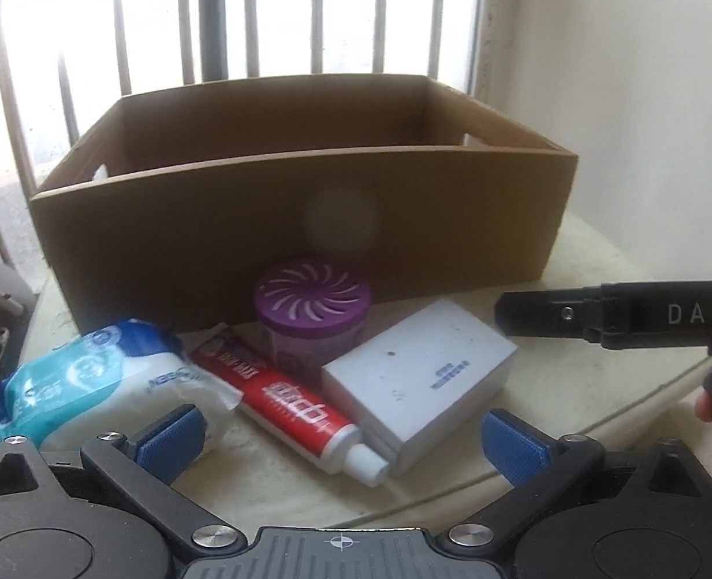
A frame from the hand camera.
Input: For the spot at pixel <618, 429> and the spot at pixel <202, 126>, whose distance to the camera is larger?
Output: Farther: the spot at pixel <202, 126>
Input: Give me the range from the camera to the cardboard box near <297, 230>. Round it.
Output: 23 centimetres, roughly.
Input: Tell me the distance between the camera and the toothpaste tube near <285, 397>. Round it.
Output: It's about 21 centimetres away.
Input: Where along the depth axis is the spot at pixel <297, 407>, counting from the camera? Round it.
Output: Roughly 21 centimetres.
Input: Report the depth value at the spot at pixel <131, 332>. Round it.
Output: 19 centimetres from the camera.
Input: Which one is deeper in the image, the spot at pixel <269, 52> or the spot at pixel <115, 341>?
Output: The more distant is the spot at pixel <269, 52>.
